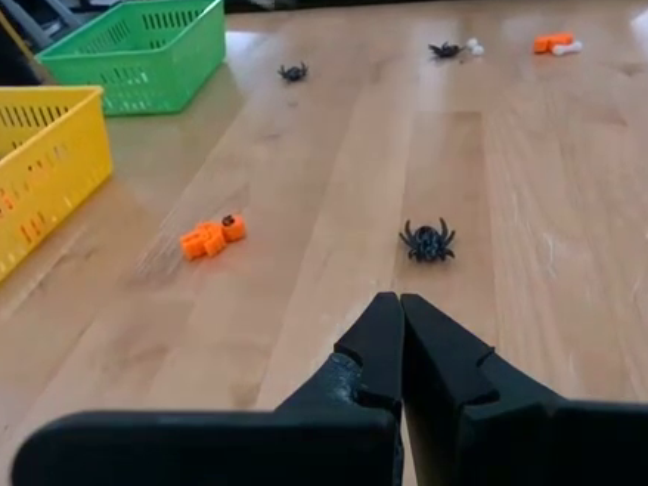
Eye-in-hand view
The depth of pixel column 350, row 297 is twenty-two centimetres.
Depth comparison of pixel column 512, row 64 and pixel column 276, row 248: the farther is pixel column 512, row 64.
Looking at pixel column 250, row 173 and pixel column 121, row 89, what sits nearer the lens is pixel column 250, row 173.
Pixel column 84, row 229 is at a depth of twenty-nine centimetres.
